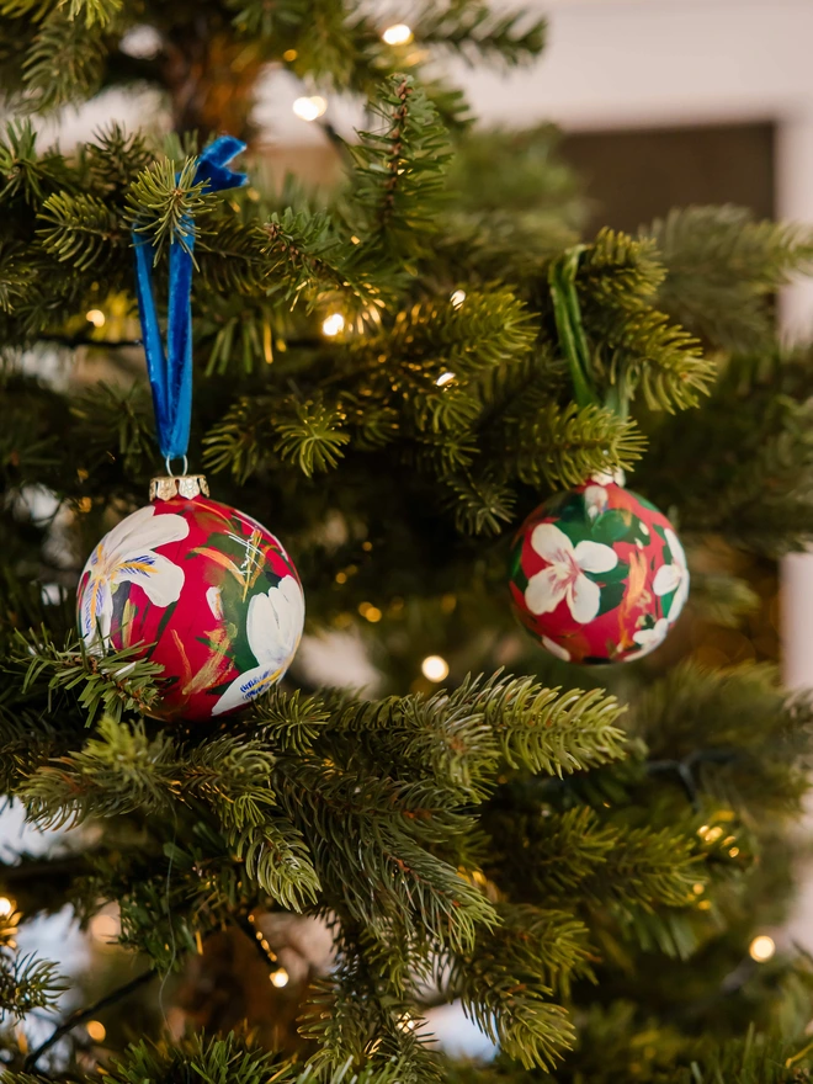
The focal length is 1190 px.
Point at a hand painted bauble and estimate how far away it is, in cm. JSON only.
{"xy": [194, 599], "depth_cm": 41.7}
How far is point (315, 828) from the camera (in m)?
0.42
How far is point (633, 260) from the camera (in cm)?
48.9
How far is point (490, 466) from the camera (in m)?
0.50
